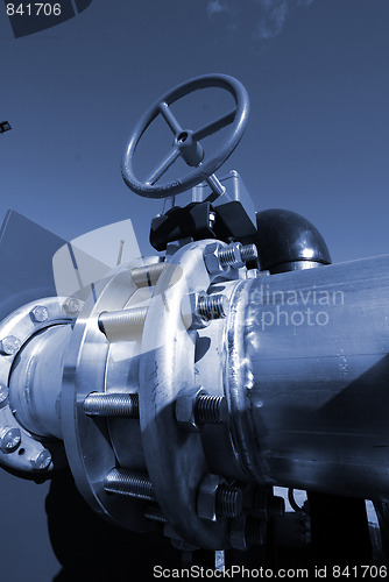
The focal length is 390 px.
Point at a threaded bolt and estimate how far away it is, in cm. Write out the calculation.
Pixel: (112, 405)
Endpoints: (84, 404), (138, 405)
Size in pixels = √((138 − 84)² + (405 − 404)²) = 54 px
Real size ≈ 5.4 cm
Distance = focal length × real size ÷ size in pixels = 390 × 5.4 ÷ 54 = 39.0 cm
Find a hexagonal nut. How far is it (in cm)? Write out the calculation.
Pixel: (209, 497)
Endpoints: (205, 518), (212, 475)
Size in pixels = √((212 − 205)² + (518 − 475)²) = 44 px
Real size ≈ 4.1 cm
Distance = focal length × real size ÷ size in pixels = 390 × 4.1 ÷ 44 = 36.3 cm
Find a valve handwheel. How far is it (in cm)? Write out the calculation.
Pixel: (189, 140)
Endpoints: (136, 193), (242, 85)
Size in pixels = √((242 − 136)² + (193 − 85)²) = 151 px
Real size ≈ 27.2 cm
Distance = focal length × real size ÷ size in pixels = 390 × 27.2 ÷ 151 = 70.3 cm
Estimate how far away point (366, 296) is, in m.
0.357
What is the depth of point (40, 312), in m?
0.581
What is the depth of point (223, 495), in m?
0.371
